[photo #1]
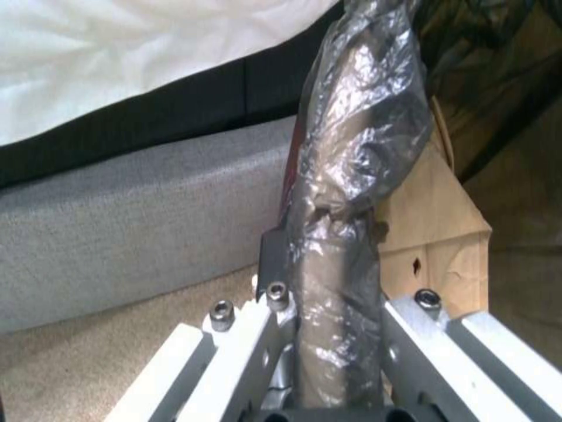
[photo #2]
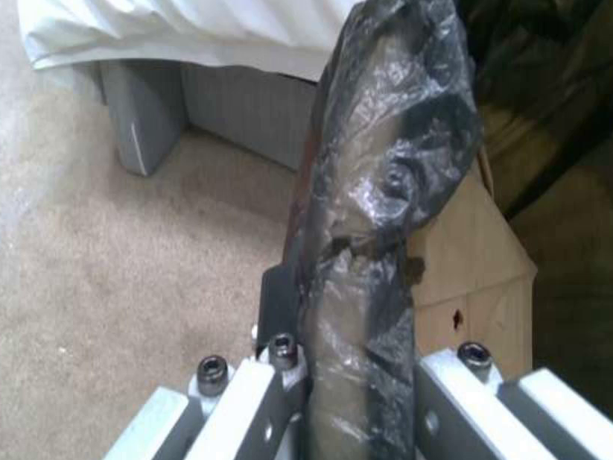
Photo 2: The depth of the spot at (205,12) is 0.399 m.
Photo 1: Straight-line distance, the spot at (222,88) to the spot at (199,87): 0.024 m.
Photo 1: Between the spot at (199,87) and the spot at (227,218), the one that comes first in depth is the spot at (199,87).
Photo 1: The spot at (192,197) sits 0.336 m from the camera.
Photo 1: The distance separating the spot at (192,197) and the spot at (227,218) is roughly 0.055 m.
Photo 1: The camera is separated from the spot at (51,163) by 0.285 m.
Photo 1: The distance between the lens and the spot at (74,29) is 0.178 m.
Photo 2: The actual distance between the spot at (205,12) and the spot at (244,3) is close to 0.047 m.
